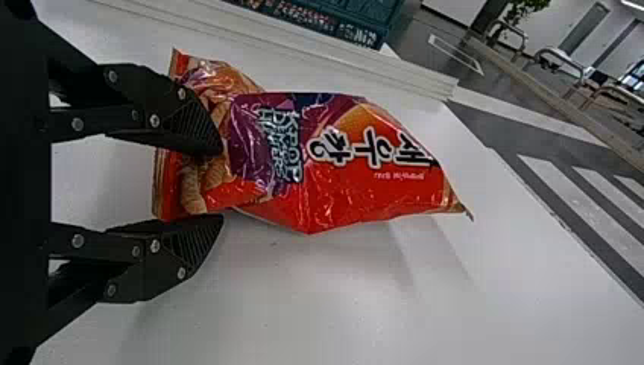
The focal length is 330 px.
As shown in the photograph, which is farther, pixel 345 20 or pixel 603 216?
pixel 603 216

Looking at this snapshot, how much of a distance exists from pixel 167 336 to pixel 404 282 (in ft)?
0.510

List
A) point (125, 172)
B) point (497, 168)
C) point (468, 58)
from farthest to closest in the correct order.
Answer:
point (468, 58)
point (497, 168)
point (125, 172)

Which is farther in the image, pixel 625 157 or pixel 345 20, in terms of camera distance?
pixel 625 157

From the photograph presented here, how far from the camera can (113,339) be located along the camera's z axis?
0.468 ft

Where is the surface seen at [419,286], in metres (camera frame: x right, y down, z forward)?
(0.068, 0.077, 0.240)

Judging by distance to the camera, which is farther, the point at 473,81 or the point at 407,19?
the point at 407,19

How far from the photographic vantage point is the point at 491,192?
0.408m

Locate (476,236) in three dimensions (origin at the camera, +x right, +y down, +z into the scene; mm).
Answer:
(145, 54, 320)

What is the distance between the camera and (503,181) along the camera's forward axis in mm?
450

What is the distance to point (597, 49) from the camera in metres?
11.103

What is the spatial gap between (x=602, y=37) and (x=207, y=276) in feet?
49.363

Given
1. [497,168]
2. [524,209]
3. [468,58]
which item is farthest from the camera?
[468,58]

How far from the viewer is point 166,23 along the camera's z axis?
39.5 centimetres

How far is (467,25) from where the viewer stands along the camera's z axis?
8.773 m

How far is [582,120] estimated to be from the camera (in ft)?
17.947

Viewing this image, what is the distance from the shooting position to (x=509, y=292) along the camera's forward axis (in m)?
0.276

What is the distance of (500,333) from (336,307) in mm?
130

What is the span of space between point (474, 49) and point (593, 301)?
7866 millimetres

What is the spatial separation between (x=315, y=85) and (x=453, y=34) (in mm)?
8305

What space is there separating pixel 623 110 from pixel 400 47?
24.978 feet

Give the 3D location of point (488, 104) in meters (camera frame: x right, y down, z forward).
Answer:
(1.962, -0.937, 3.999)

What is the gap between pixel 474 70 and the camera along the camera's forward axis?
17.404 ft
